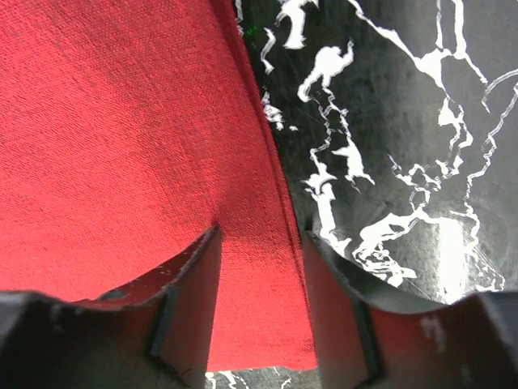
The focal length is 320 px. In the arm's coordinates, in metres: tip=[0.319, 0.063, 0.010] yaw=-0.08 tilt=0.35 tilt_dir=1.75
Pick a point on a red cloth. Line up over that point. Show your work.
Red cloth: pixel (137, 142)
Spot straight below the gripper: (259, 235)
Offset right in the picture ≈ -0.049 m
Offset up in the picture ≈ 0.046 m
Picture right, in the arm's axes = (cos(yaw), sin(yaw)) = (cos(-0.08), sin(-0.08)) = (0.997, -0.080)
Picture up, in the arm's axes = (-sin(yaw), cos(yaw)) = (0.080, 0.997)
Move = offset right × picture right + offset up × picture up = -0.049 × (0.997, -0.080) + 0.046 × (0.080, 0.997) = (-0.045, 0.050) m
Goal = tip + move = (0.319, 0.063) + (-0.045, 0.050) = (0.274, 0.113) m
Length of the move = √((-0.045)² + 0.050²) = 0.067 m
Lined up before moving (within 0.02 m)? 0.067 ≥ 0.02, so no
